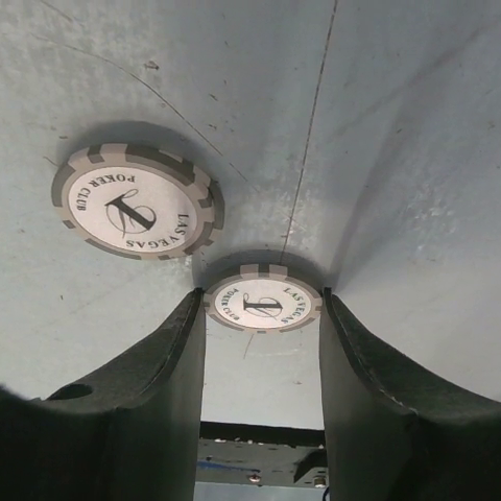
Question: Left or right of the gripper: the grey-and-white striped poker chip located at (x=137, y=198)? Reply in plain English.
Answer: left

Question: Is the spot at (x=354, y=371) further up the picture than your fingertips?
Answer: no

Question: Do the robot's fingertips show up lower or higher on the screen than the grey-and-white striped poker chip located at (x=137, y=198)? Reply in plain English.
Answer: The robot's fingertips are lower in the image.

